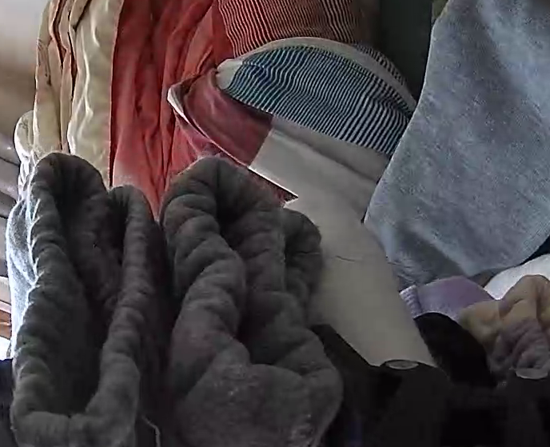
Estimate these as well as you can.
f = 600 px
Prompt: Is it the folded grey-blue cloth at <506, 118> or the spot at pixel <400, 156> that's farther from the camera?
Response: the spot at pixel <400, 156>

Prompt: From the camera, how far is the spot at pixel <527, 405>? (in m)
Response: approx. 0.08 m

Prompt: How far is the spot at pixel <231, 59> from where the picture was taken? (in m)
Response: approx. 0.48 m

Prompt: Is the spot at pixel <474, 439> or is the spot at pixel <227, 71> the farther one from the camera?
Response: the spot at pixel <227, 71>

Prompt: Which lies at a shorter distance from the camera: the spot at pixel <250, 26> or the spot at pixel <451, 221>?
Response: the spot at pixel <451, 221>

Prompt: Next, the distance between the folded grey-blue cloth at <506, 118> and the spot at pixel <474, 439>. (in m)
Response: approx. 0.24 m

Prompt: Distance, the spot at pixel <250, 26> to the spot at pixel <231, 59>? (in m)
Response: approx. 0.03 m

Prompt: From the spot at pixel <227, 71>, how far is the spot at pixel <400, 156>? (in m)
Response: approx. 0.17 m

